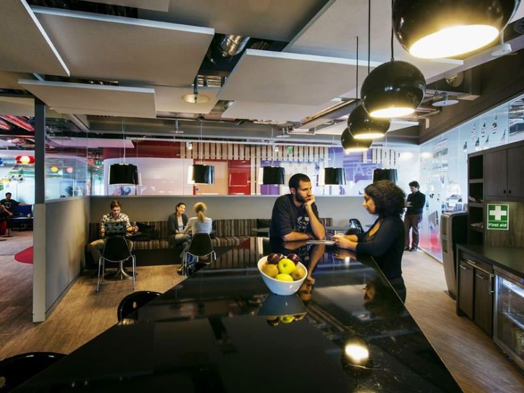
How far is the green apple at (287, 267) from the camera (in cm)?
170.6
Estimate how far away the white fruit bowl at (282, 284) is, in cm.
163.8
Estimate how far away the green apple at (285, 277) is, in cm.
164.2
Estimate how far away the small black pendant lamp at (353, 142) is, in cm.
311.9
